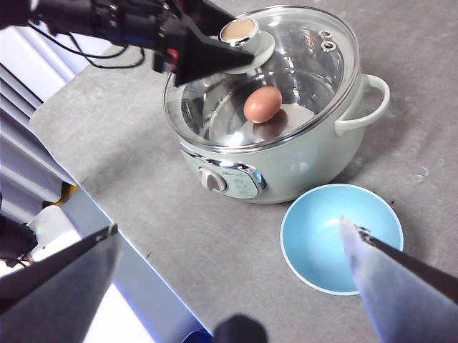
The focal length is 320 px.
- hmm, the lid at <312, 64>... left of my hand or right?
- Right
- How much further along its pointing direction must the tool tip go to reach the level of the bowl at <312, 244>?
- 20.7cm
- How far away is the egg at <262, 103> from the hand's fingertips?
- 32.0cm
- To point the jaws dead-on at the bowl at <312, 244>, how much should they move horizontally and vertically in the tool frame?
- Right by 9.2cm, down by 14.7cm
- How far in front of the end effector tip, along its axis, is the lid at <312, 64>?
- 33.9cm
